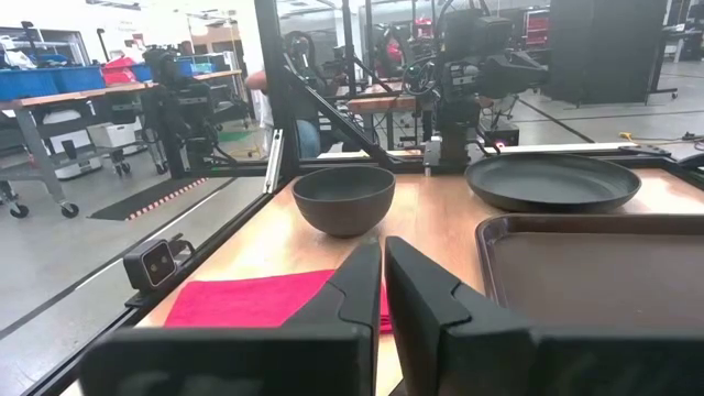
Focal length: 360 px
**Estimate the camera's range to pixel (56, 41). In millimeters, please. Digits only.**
3810

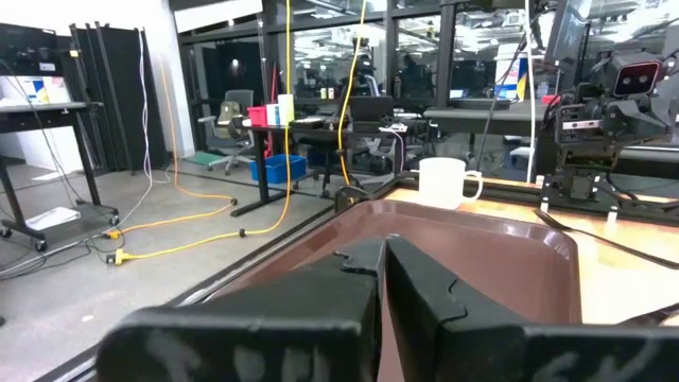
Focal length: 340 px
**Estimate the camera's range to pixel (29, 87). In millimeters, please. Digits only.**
3038

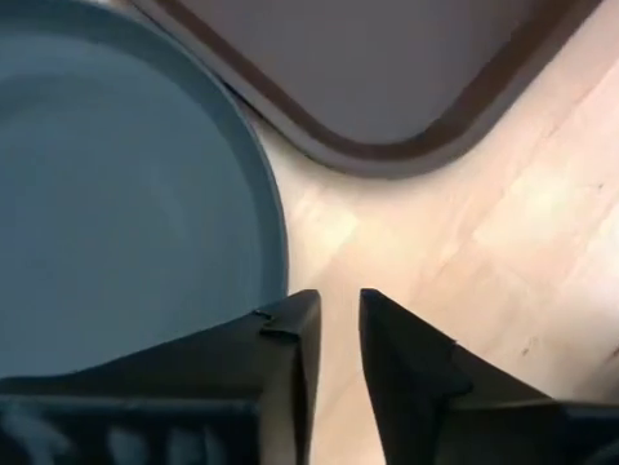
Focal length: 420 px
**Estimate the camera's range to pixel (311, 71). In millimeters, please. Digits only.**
224

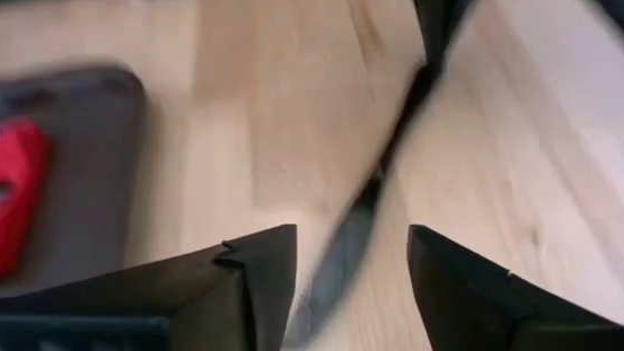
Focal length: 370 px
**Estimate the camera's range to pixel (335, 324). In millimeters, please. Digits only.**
194

